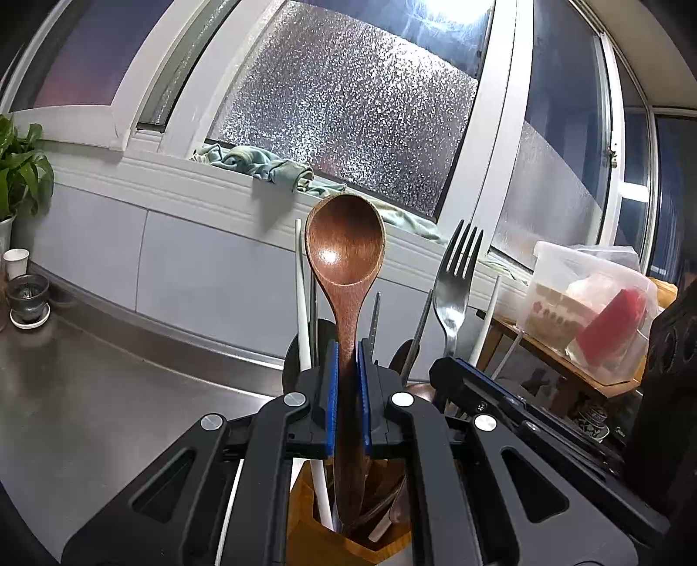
hey which is further back, the surface at (173, 298) or the surface at (388, 348)
[A] the surface at (388, 348)
[B] the surface at (173, 298)
=> [A] the surface at (388, 348)
hey which is further back, the surface at (245, 133) or the surface at (321, 401)
[A] the surface at (321, 401)
[B] the surface at (245, 133)
=> [B] the surface at (245, 133)
hey which is further back, the surface at (187, 211) or the surface at (411, 263)
[A] the surface at (187, 211)
[B] the surface at (411, 263)
=> [B] the surface at (411, 263)
What's the length of the vector from the surface at (411, 263) to the surface at (173, 298)?
[A] 30 cm
[B] 21 cm
[C] 43 cm
=> [A] 30 cm
What's the camera depth reading for the surface at (157, 210)?
[A] 24 cm
[B] 16 cm
=> [A] 24 cm
Estimate, in the real 3D scene, the distance from the surface at (157, 210) to the surface at (245, 133).
[A] 14 cm
[B] 30 cm
[C] 7 cm
=> [A] 14 cm
